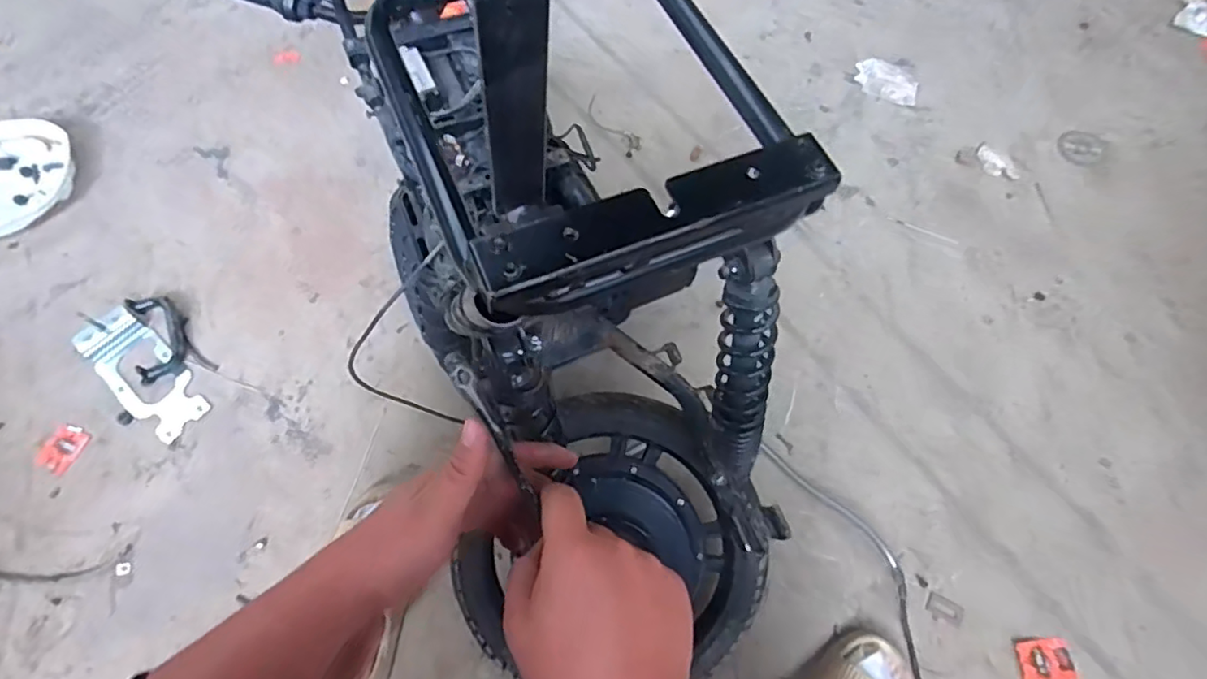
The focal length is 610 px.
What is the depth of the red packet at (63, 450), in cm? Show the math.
Endpoints: (81, 427), (49, 471)
True size ~ 8.4 cm
Size in pixels = sqrt((81 - 49)**2 + (471 - 427)**2) = 54 px
Distance from the camera = focal length * true size / size in pixels = 610 * 8.4 / 54 = 94.9 cm
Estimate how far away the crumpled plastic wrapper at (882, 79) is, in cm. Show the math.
Endpoints: (855, 68), (918, 87)
True size ~ 13.2 cm
Size in pixels = sqrt((918 - 855)**2 + (87 - 68)**2) = 66 px
Distance from the camera = focal length * true size / size in pixels = 610 * 13.2 / 66 = 122.0 cm
